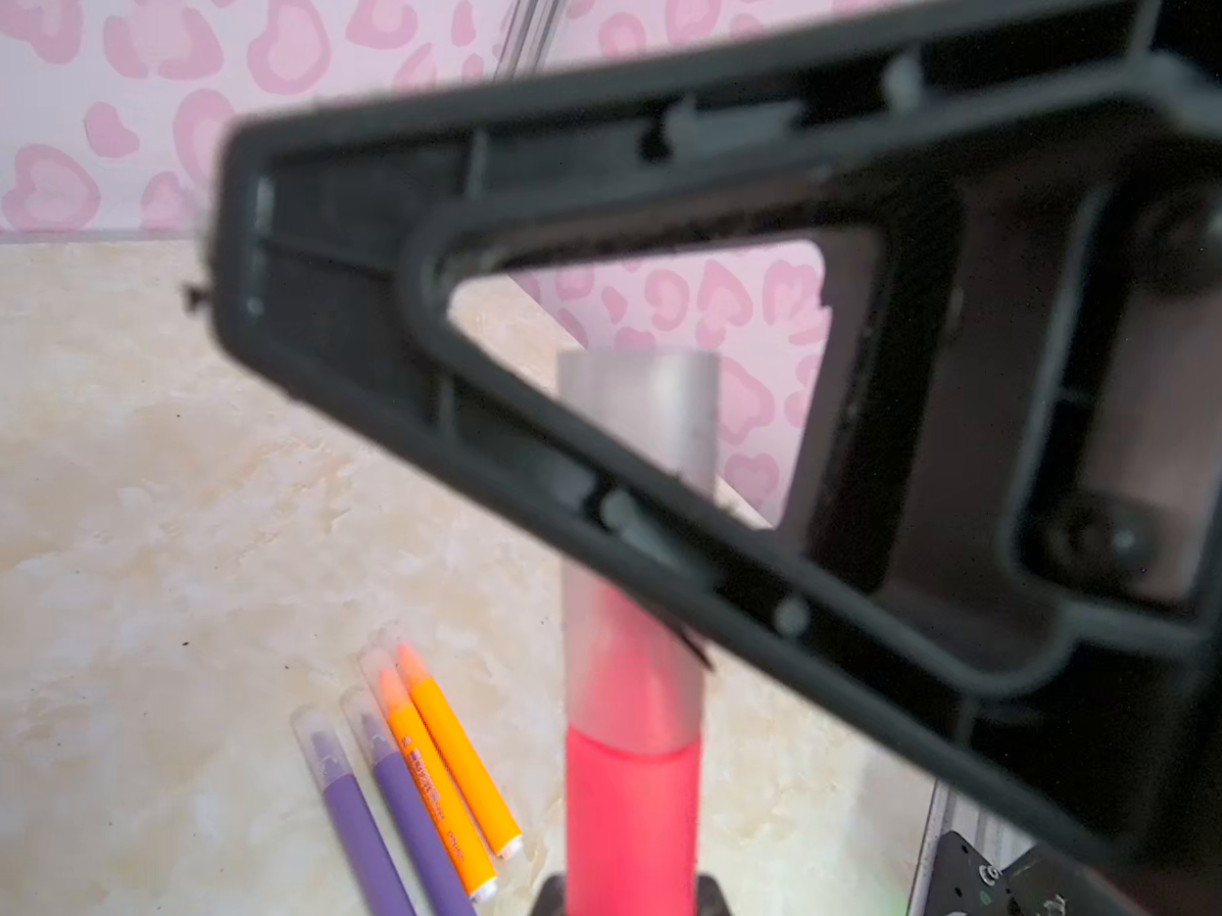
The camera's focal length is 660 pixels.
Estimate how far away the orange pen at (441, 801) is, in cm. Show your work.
Real size ≈ 13.5 cm
Edge pixels: (369, 651), (489, 898)
Size in pixels = √((489 − 369)² + (898 − 651)²) = 275 px
Depth = focal length × real size / size in pixels = 660 × 13.5 / 275 = 32.4 cm
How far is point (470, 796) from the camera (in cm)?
33.6
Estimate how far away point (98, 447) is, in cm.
37.2
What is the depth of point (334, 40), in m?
0.550
